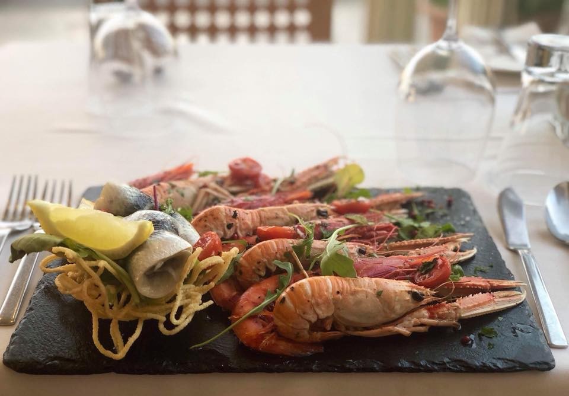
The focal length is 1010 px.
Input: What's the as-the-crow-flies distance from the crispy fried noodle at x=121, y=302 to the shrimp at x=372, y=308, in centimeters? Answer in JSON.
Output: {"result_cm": 13.6}
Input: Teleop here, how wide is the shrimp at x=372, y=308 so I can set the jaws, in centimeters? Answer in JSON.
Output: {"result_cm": 3.1}
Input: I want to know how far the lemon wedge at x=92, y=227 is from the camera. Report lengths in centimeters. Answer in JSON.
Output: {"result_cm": 53.6}
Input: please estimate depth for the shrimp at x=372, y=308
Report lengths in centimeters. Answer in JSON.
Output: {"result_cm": 54.5}
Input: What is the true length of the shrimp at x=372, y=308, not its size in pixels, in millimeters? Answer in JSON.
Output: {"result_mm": 137}
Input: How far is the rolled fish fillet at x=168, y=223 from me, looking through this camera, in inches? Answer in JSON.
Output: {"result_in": 22.1}
